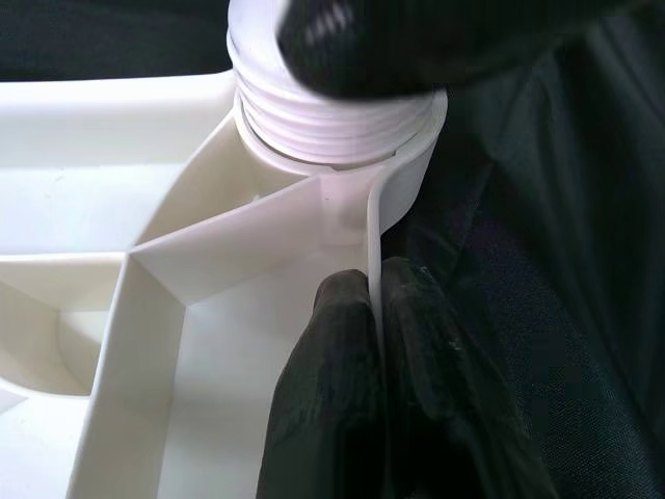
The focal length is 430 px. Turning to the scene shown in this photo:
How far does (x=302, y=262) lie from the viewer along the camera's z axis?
0.473 feet

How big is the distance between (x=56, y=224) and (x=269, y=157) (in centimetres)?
10.9

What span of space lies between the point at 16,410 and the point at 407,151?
0.484ft

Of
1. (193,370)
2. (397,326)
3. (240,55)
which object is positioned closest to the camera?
(397,326)

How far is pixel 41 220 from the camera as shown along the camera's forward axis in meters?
0.170

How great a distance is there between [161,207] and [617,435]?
0.146m

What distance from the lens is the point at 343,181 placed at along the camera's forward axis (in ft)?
0.375

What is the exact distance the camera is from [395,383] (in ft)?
0.213

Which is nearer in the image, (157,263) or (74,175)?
(157,263)

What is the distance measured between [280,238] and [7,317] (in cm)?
8.9

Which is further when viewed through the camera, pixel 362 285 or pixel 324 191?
pixel 324 191

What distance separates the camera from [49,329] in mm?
145

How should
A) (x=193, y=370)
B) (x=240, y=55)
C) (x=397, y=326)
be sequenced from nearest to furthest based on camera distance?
(x=397, y=326) → (x=240, y=55) → (x=193, y=370)

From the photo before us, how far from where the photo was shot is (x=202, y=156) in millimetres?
134

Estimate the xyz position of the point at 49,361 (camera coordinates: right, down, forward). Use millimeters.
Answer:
(-94, 37, 138)

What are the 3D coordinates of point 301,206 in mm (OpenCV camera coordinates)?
(-10, -12, 118)

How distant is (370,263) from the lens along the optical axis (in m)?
0.088

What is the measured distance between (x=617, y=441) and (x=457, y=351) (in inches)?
3.52

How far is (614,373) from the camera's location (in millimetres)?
123

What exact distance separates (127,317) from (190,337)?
1.24 inches

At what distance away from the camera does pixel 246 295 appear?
0.140 metres

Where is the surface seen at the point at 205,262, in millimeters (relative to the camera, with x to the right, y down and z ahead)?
(-39, 4, 124)

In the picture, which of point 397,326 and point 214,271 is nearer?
point 397,326
